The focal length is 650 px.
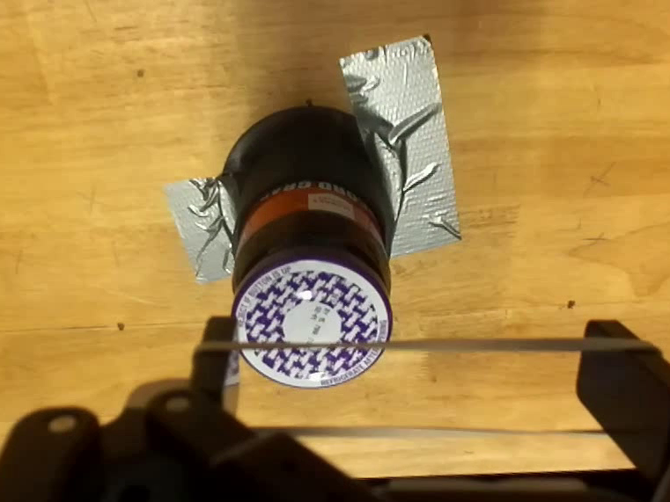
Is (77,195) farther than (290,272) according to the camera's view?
Yes

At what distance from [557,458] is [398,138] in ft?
0.90

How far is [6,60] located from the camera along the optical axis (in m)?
0.33

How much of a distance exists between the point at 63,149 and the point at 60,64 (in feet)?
0.16

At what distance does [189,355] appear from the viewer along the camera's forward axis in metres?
0.43

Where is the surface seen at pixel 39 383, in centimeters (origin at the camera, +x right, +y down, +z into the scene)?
(-20.8, 9.4, 44.1)

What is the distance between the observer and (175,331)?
16.66 inches

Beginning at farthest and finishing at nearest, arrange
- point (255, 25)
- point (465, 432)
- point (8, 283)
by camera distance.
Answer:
point (465, 432)
point (8, 283)
point (255, 25)

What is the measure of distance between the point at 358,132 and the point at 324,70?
0.04 meters

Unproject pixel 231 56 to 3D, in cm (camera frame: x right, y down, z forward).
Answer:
(-5.5, -10.3, 33.7)

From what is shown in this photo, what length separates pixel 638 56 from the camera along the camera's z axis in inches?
13.61

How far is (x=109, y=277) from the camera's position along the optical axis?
401 mm

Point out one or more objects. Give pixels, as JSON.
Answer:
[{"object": "elastic rubber", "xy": [472, 344]}]

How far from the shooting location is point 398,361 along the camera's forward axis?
0.44m

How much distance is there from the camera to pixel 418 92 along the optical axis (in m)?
0.35

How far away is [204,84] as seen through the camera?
34.4 cm

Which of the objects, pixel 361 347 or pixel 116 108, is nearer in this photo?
pixel 361 347

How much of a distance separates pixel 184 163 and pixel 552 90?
0.20 meters
